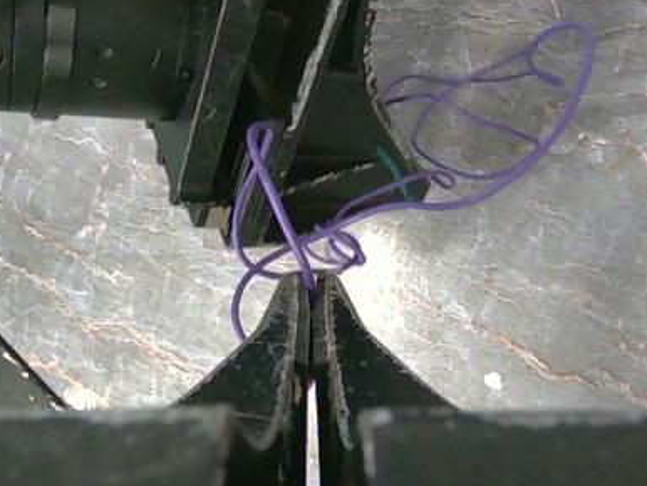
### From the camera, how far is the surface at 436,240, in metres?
Somewhere near 0.27 m.

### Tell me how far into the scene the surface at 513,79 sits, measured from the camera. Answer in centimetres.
26 cm or so.

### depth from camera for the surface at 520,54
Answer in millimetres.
It's 260 mm away.

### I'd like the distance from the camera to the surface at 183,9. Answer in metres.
Depth: 0.17 m.

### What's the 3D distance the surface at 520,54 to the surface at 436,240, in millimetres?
Around 82 mm.

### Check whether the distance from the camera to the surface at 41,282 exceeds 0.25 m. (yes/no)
Yes

